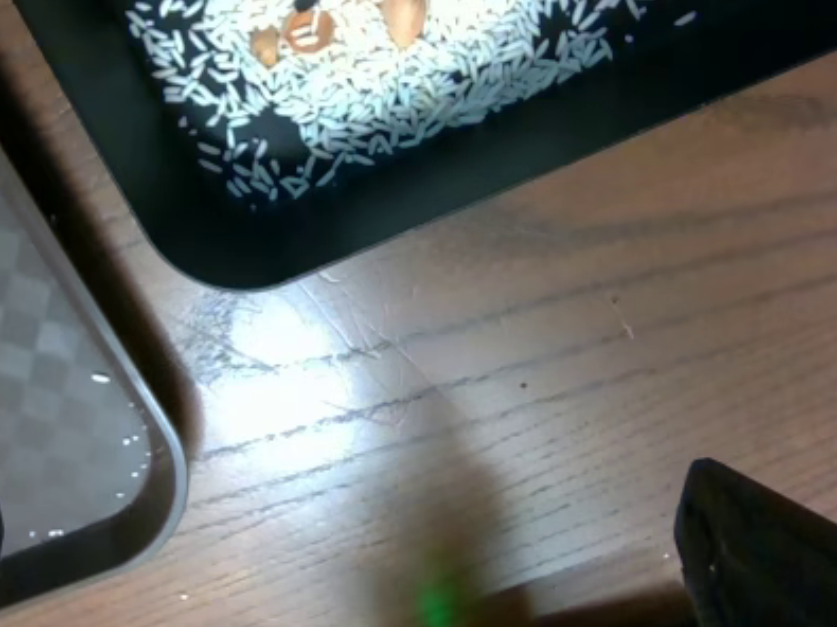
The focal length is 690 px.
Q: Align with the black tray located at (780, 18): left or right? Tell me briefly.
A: For the black tray located at (780, 18), it's right.
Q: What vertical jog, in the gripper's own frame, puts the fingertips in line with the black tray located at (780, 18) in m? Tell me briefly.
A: I'd say 0.058 meters up.
